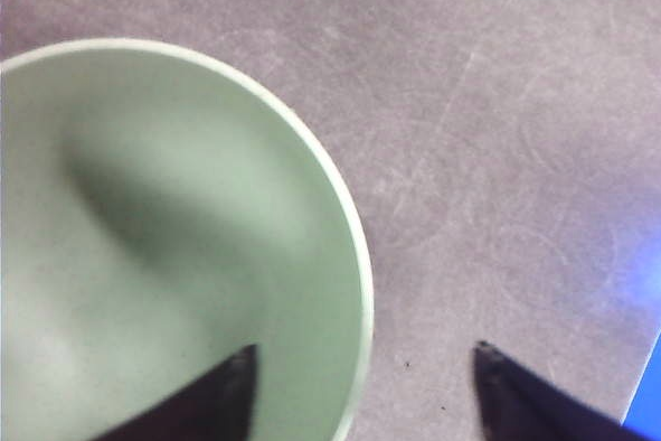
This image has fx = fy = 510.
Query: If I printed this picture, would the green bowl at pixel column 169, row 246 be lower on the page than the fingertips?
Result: No.
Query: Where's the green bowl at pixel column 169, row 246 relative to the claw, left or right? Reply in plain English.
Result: Relative to the end effector, the green bowl at pixel column 169, row 246 falls on the left.
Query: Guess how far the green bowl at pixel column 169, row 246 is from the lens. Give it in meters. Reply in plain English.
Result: The camera depth at the green bowl at pixel column 169, row 246 is 0.237 m.
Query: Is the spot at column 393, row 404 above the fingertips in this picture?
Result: No.
